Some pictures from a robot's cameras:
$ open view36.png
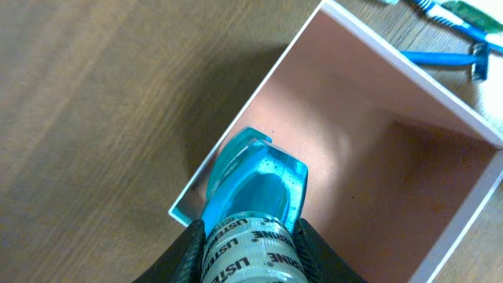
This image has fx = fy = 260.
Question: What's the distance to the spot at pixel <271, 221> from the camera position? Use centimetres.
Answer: 8.5 centimeters

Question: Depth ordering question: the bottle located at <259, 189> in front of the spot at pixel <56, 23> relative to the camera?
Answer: yes

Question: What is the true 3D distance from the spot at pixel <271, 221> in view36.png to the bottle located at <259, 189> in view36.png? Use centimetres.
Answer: 1.9 centimeters

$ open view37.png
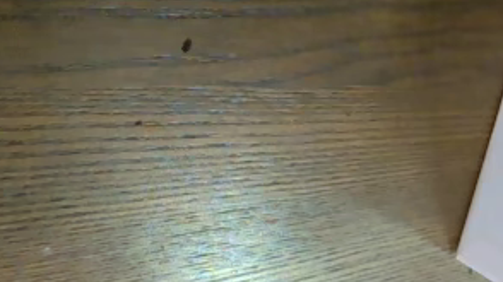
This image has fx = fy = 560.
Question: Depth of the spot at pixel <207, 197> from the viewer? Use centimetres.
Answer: 14.1 centimeters

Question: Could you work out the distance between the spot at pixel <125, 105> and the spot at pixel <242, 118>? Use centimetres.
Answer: 3.1 centimeters

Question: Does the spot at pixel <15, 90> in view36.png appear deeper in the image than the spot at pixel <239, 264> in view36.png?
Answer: yes

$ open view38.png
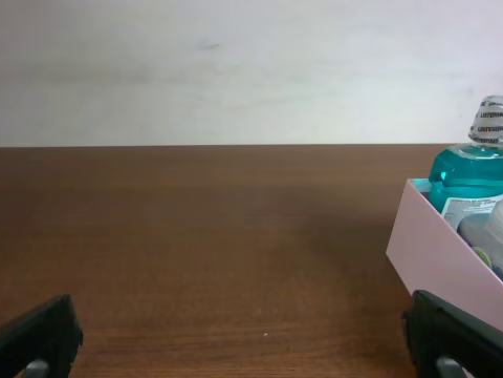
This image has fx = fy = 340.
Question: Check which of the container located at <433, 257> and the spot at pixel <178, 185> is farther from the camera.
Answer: the spot at pixel <178, 185>

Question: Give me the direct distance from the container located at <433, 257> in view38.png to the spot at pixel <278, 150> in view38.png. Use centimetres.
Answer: 36.1 centimeters

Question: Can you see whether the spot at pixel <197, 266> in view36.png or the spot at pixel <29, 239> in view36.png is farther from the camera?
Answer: the spot at pixel <29, 239> in view36.png

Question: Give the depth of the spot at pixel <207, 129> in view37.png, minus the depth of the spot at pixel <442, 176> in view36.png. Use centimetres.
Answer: -10.9 centimeters

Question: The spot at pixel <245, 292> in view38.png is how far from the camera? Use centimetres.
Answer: 32.2 centimeters

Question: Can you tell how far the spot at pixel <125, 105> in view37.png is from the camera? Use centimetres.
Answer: 12.0 centimeters

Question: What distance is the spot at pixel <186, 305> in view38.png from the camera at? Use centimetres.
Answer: 30.8 centimeters

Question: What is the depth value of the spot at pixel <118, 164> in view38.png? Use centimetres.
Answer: 55.3 centimeters

